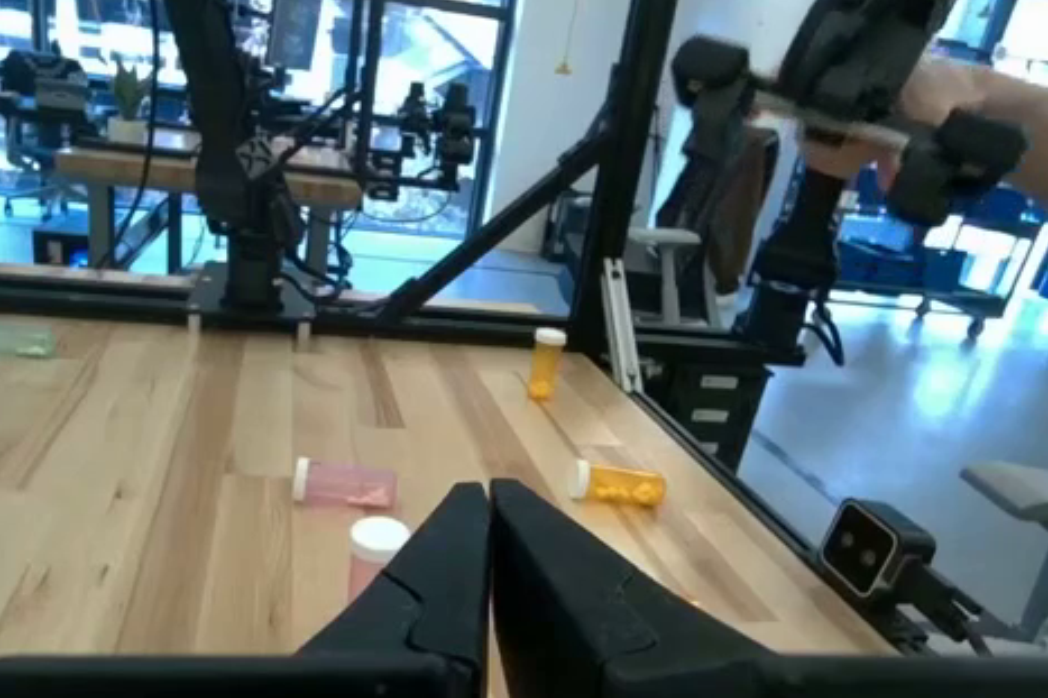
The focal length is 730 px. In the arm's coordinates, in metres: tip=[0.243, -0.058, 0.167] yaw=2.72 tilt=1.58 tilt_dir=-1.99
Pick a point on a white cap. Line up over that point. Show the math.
White cap: at (378, 533)
Where the gripper would land: below the picture
Offset right in the picture ~ -0.012 m
Offset up in the picture ~ 0.185 m
Picture right, in the arm's axes = (cos(yaw), sin(yaw)) = (cos(2.72), sin(2.72)) = (-0.912, 0.409)
Picture up, in the arm's axes = (-sin(yaw), cos(yaw)) = (-0.409, -0.912)
Move = offset right * picture right + offset up * picture up = -0.012 * (-0.912, 0.409) + 0.185 * (-0.409, -0.912) = (-0.065, -0.174) m
Target = tip + move = (0.243, -0.058) + (-0.065, -0.174) = (0.178, -0.232) m
Length of the move = sqrt((-0.065)**2 + (-0.174)**2) = 0.186 m
Lined up before moving (within 0.02 m)? 0.186 >= 0.02, so no
